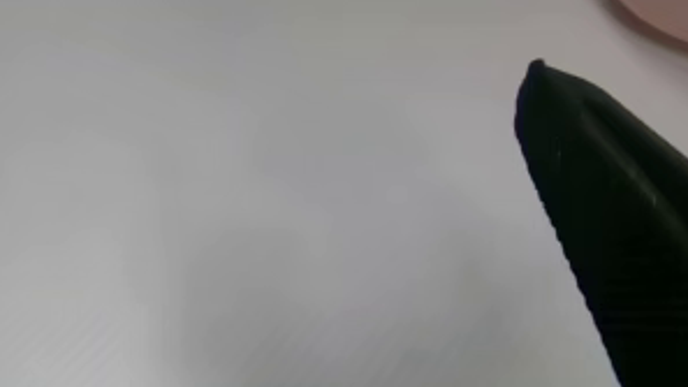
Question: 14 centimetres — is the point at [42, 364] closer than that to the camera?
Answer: Nope.

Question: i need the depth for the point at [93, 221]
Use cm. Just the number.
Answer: 30.4

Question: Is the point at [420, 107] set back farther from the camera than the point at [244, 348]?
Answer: Yep.

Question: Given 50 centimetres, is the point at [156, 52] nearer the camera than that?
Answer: Yep.

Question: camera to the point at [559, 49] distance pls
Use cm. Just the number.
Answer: 39.8

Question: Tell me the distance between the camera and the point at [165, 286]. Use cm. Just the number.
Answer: 28.9

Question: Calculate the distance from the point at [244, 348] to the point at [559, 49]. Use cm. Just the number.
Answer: 22.6

